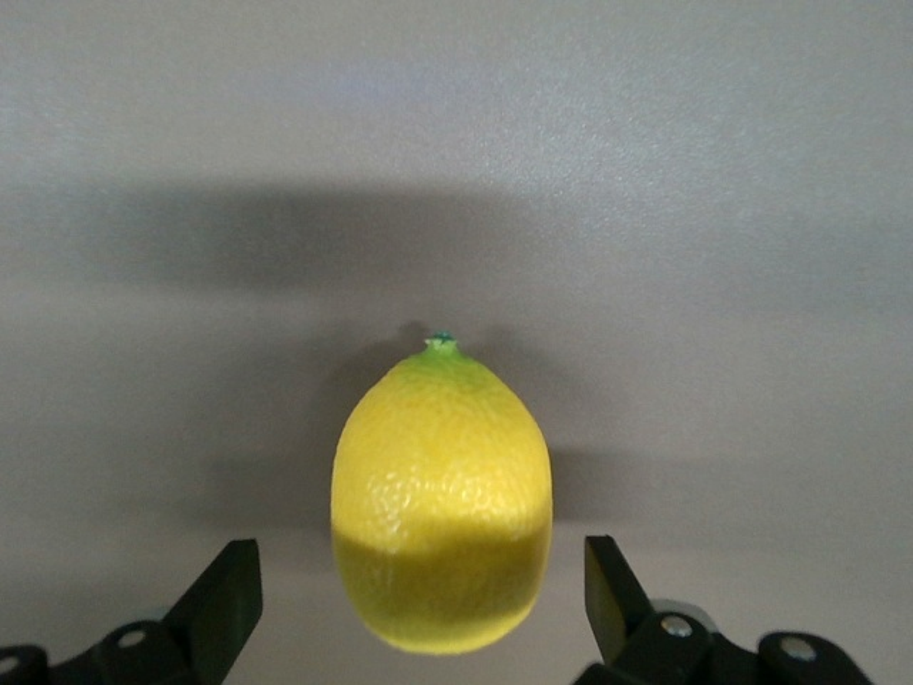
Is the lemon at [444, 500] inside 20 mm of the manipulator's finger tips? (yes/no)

no

